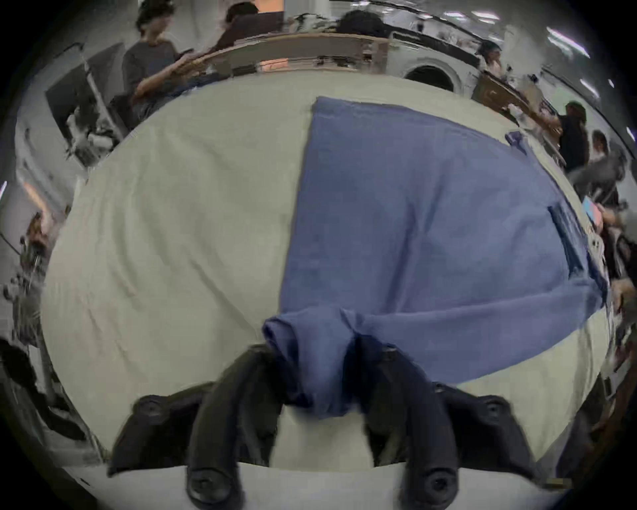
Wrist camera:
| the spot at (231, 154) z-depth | 19.1cm |
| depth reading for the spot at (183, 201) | 16.3cm |
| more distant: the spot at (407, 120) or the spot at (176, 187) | the spot at (407, 120) |
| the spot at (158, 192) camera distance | 17.5cm |
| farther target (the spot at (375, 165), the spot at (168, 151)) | the spot at (168, 151) |
